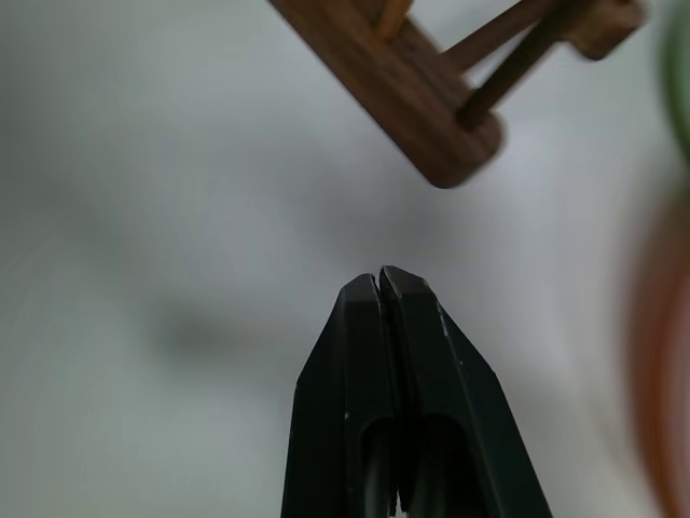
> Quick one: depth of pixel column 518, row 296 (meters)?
About 0.142 m.
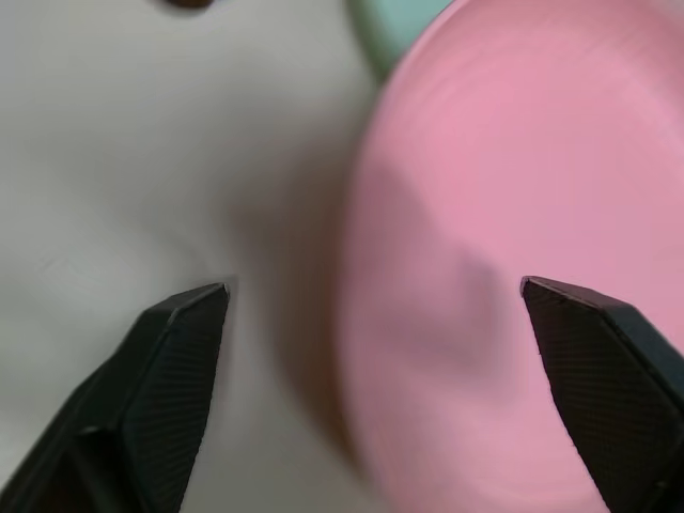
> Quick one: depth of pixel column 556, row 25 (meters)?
About 0.139 m.
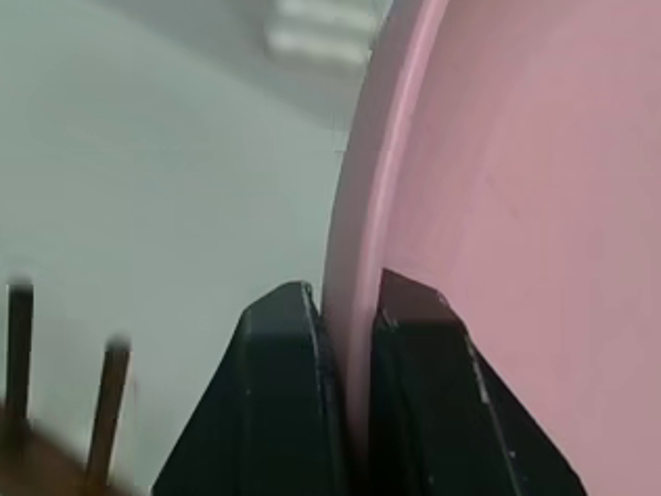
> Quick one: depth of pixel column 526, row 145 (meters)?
About 0.127 m.
